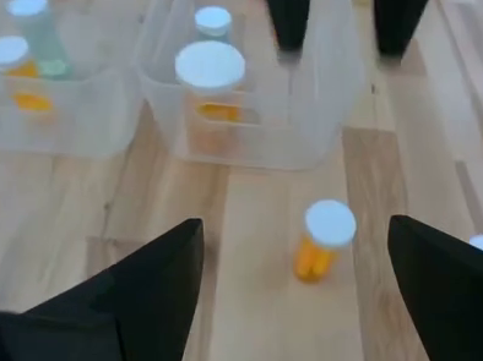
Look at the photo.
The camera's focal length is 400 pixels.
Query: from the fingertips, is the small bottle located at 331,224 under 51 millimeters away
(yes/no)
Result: No
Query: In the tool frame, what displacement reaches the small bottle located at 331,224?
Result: 28 millimeters to the right; 43 millimeters down; 85 millimeters forward
